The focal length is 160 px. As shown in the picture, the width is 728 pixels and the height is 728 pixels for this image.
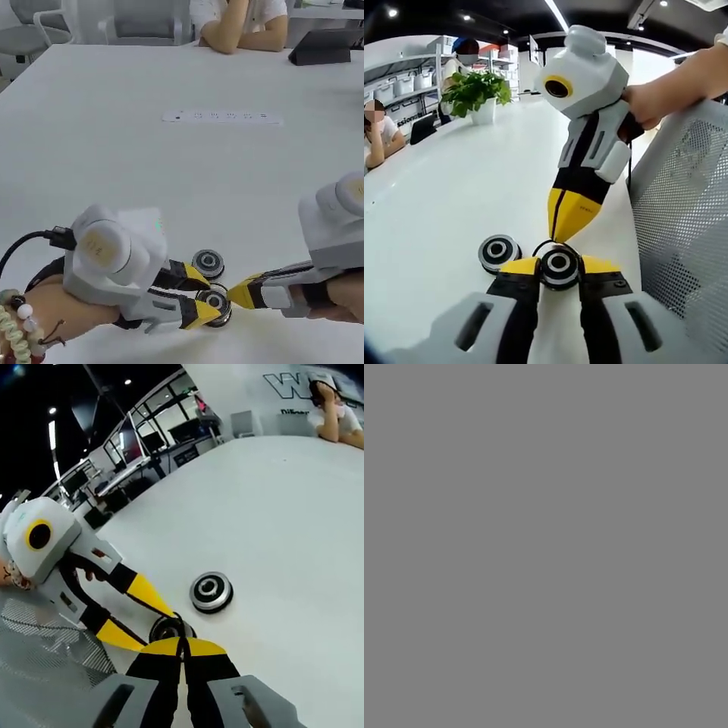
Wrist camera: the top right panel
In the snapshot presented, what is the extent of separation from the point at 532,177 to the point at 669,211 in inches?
8.75

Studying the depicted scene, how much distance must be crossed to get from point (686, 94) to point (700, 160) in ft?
0.305

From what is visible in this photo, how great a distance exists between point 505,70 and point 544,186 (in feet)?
15.041

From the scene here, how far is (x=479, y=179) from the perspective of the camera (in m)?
0.290

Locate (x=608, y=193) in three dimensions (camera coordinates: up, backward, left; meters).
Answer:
(-0.018, -0.230, -0.095)

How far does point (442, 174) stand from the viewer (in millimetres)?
321

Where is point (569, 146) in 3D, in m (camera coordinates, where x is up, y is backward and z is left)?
(0.037, -0.165, -0.025)

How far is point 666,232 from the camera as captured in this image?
0.455ft

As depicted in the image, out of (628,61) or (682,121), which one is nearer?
(682,121)

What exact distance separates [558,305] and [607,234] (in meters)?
0.099

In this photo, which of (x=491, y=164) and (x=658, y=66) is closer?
(x=491, y=164)

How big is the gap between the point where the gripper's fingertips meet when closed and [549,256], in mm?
25

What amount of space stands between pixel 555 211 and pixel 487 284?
0.101m

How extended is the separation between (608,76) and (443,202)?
0.953ft

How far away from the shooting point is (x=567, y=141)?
0.173m

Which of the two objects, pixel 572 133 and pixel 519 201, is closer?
pixel 572 133

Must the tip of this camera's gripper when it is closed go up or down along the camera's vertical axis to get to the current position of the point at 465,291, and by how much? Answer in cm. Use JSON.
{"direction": "down", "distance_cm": 4.6}

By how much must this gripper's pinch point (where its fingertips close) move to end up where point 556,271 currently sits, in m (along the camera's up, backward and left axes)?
(-0.015, -0.006, 0.010)

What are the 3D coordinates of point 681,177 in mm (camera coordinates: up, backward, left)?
(7, -147, -168)

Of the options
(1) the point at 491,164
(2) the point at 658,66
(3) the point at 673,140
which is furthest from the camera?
(2) the point at 658,66

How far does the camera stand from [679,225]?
0.414 feet

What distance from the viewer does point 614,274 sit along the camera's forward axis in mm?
76

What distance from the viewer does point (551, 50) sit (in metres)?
4.350

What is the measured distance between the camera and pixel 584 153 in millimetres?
151

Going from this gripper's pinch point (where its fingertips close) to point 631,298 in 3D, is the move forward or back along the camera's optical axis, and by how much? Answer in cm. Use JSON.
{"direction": "back", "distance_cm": 6.4}

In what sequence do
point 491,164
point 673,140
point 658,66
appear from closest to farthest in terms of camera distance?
1. point 673,140
2. point 491,164
3. point 658,66

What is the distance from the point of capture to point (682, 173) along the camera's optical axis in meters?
0.148
